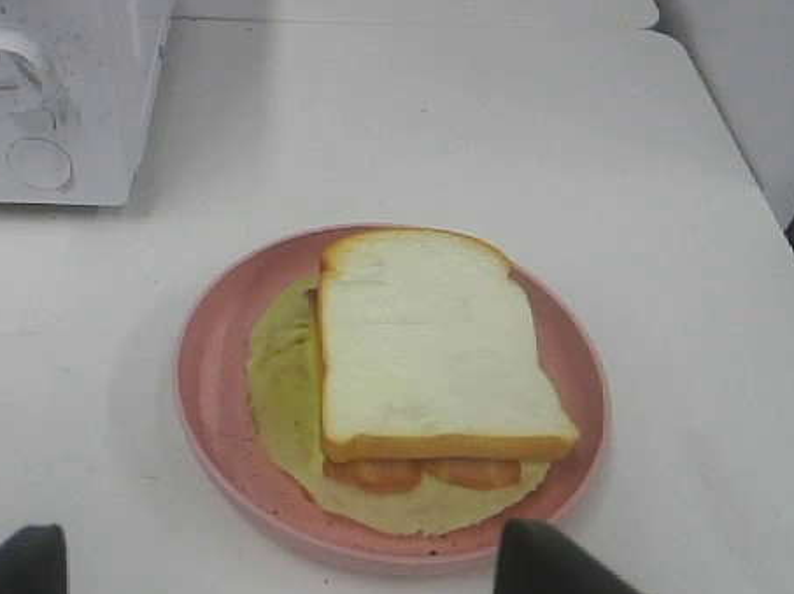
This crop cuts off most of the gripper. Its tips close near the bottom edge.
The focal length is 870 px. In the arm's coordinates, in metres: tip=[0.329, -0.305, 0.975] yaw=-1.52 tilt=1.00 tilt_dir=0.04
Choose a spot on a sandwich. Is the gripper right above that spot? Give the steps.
Sandwich: at (432, 351)
Going straight down, the gripper lands: below the picture
Gap right in the picture ≈ 0.080 m
Gap up in the picture ≈ 0.193 m
Picture right, in the arm's axes = (cos(yaw), sin(yaw)) = (cos(-1.52), sin(-1.52)) = (0.051, -0.999)
Picture up, in the arm's axes = (-sin(yaw), cos(yaw)) = (0.999, 0.051)
Move = gap right × picture right + gap up × picture up = 0.080 × (0.051, -0.999) + 0.193 × (0.999, 0.051) = (0.197, -0.070) m
Target = tip + move = (0.329, -0.305) + (0.197, -0.070) = (0.526, -0.375) m
Length of the move = √(0.197² + (-0.070)²) = 0.209 m
Lined up (within 0.02 m)? 0.209 ≥ 0.02, so no
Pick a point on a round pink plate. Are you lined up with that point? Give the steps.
Round pink plate: at (218, 332)
Going straight down, the gripper lands: below the picture
Gap right in the picture ≈ -0.020 m
Gap up in the picture ≈ 0.239 m
Picture right, in the arm's axes = (cos(yaw), sin(yaw)) = (cos(-1.52), sin(-1.52)) = (0.051, -0.999)
Picture up, in the arm's axes = (-sin(yaw), cos(yaw)) = (0.999, 0.051)
Move = gap right × picture right + gap up × picture up = -0.020 × (0.051, -0.999) + 0.239 × (0.999, 0.051) = (0.238, 0.032) m
Target = tip + move = (0.329, -0.305) + (0.238, 0.032) = (0.567, -0.273) m
Length of the move = √(0.238² + 0.032²) = 0.240 m
Lined up (within 0.02 m)? 0.240 ≥ 0.02, so no
